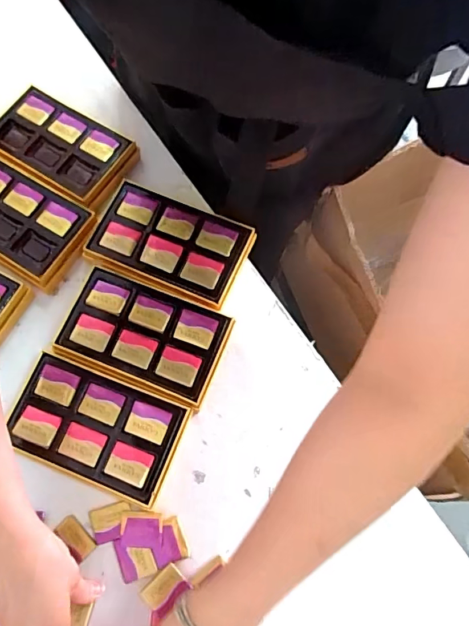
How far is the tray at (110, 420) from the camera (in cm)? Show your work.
Endpoints: (18, 396), (171, 460)
Physical size ~ 16.3 cm
Size in pixels = sqrt((171 - 18)**2 + (460 - 396)**2) = 166 px
Focal length ~ 450 px
Distance from the camera = focal length * physical size / size in pixels = 450 * 16.3 / 166 = 44.2 cm
